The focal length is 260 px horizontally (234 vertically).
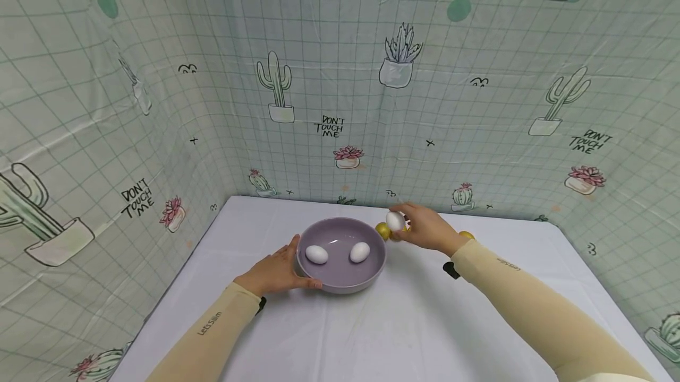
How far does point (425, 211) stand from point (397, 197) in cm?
28.8

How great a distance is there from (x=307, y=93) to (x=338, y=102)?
7.2 cm

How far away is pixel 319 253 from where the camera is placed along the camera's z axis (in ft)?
2.05

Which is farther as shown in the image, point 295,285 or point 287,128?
point 287,128

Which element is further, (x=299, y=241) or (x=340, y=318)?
(x=299, y=241)

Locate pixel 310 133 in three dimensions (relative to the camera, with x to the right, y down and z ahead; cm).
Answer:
(-6.3, -15.8, 63.3)

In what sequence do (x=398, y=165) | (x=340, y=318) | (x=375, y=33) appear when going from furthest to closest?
1. (x=398, y=165)
2. (x=340, y=318)
3. (x=375, y=33)

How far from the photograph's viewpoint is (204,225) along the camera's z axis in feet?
2.20

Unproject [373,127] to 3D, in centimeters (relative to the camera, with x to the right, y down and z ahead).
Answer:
(9.0, -17.4, 62.9)

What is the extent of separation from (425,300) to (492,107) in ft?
1.64

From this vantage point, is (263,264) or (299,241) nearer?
(263,264)

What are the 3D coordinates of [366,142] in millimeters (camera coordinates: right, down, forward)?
(77, -140, 665)

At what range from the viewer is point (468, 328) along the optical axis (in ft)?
1.77

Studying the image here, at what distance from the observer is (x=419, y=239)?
0.50 meters

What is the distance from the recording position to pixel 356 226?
2.098 feet

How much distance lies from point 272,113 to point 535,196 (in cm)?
77.3

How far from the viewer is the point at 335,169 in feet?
2.39

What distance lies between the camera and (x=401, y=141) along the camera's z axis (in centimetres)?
66.0

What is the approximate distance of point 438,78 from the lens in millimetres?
537

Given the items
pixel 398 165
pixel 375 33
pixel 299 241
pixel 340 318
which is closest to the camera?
pixel 375 33

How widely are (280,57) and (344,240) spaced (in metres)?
0.47

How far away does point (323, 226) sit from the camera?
629 millimetres

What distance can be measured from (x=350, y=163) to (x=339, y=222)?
19.0cm
